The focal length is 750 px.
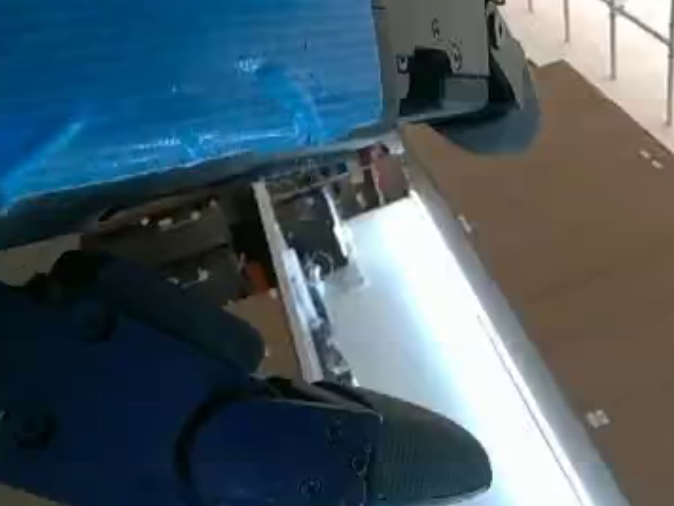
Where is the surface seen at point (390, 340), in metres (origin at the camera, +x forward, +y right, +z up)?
(2.812, 0.208, -0.332)

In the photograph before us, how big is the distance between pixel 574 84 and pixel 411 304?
1.28m

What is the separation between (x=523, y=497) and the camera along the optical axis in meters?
2.15

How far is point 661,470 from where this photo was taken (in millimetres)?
1794

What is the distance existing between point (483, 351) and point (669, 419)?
32.49 inches

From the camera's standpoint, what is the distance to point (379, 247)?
3267mm

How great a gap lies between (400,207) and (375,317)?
0.70m

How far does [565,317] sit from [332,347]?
0.92 metres

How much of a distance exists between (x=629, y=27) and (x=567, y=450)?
8.549 ft

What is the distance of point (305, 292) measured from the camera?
3.01 m

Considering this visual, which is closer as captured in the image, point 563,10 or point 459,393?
point 459,393

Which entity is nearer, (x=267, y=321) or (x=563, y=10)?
(x=267, y=321)

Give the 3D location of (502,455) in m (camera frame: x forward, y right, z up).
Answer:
(2.279, 0.521, -0.638)

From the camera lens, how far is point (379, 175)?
3.54 m

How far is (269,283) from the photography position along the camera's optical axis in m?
2.91

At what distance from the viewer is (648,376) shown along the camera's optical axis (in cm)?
201.7

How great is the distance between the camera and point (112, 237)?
334.6cm

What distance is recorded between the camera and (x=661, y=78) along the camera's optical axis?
357.9 centimetres

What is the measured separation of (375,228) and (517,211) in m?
0.81

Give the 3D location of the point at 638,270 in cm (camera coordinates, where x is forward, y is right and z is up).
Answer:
(232.9, 97.7, -5.4)
